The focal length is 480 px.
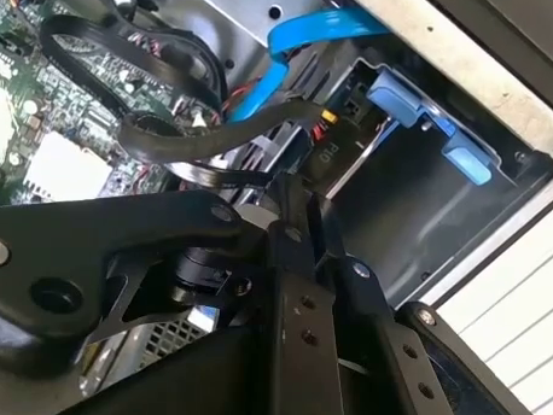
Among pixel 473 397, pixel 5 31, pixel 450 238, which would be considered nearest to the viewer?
pixel 473 397

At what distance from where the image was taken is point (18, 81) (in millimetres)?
293

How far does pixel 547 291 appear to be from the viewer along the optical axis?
35.2cm

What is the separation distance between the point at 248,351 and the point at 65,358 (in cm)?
3.1

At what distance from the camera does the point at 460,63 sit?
0.418 ft

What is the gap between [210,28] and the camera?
11.06 inches

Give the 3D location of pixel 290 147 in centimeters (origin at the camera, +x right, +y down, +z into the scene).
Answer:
(0.5, -2.0, 16.5)

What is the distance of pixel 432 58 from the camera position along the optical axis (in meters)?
0.127

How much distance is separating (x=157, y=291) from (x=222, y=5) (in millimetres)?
130

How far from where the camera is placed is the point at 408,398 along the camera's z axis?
0.258 feet

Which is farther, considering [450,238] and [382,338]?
[450,238]

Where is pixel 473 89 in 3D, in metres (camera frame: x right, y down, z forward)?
(0.054, -0.032, 0.130)

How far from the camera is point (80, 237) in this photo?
0.274 feet

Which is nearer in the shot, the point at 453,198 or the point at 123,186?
the point at 453,198

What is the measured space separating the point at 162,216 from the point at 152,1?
0.703 ft

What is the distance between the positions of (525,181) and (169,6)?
0.216m

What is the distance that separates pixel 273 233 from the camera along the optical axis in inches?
4.64

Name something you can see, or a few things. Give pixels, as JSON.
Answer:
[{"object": "blue wire", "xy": [307, 35]}]
